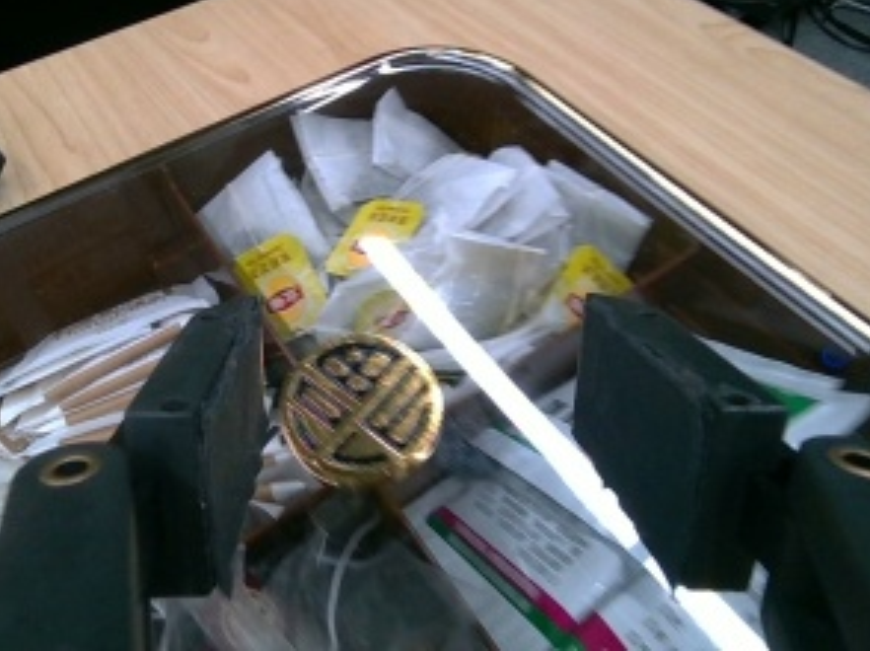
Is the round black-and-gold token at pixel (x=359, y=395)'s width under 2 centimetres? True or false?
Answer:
false
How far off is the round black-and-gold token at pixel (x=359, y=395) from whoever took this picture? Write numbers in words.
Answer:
thirteen centimetres
